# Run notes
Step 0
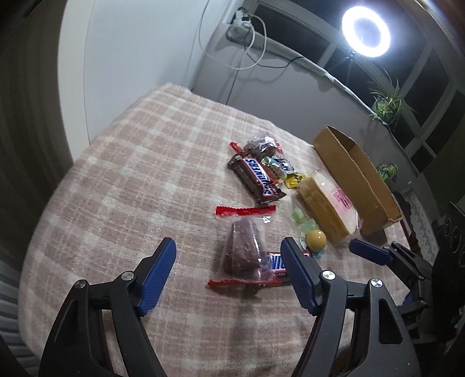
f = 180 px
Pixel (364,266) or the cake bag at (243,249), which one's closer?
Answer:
The cake bag at (243,249).
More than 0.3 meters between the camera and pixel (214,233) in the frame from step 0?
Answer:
No.
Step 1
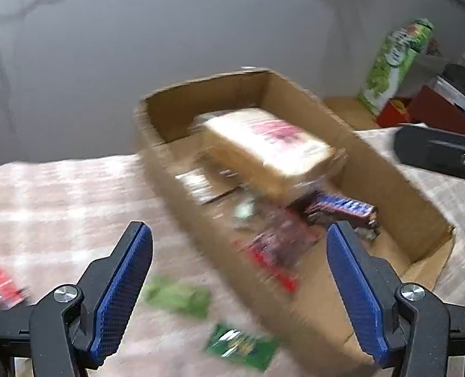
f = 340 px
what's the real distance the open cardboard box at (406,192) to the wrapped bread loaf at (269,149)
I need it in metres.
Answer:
0.130 meters.
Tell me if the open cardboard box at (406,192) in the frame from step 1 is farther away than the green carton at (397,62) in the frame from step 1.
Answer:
No.
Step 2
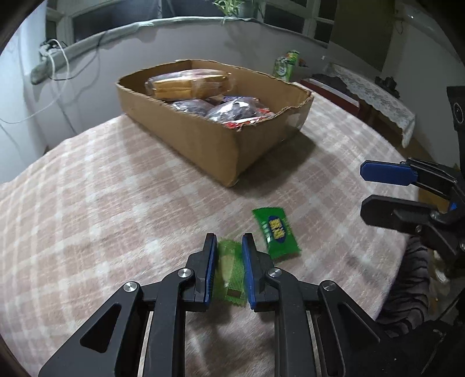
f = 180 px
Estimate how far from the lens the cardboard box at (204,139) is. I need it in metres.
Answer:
0.130 meters.
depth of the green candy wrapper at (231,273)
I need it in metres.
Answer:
0.106 meters.
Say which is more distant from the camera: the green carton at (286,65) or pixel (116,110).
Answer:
The green carton at (286,65).
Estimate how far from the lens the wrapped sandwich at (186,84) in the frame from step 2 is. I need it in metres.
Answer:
0.194 meters.
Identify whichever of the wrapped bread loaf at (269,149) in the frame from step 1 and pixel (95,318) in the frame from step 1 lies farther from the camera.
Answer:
The wrapped bread loaf at (269,149) in the frame from step 1.
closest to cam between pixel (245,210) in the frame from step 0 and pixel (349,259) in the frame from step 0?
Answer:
Pixel (245,210) in the frame from step 0.
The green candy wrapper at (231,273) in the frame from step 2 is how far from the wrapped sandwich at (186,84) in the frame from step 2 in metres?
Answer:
0.218 meters.
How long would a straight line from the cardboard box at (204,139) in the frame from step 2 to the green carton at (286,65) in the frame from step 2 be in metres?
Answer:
0.837 meters.
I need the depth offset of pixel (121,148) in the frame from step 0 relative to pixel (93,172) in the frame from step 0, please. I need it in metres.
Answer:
0.030 meters.
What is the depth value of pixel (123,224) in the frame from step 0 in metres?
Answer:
0.128 meters.
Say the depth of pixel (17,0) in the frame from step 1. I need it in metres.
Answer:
0.423 meters.
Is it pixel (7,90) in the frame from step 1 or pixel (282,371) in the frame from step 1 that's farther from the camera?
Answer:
Pixel (7,90) in the frame from step 1.
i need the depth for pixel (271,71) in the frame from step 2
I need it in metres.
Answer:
0.742 meters.
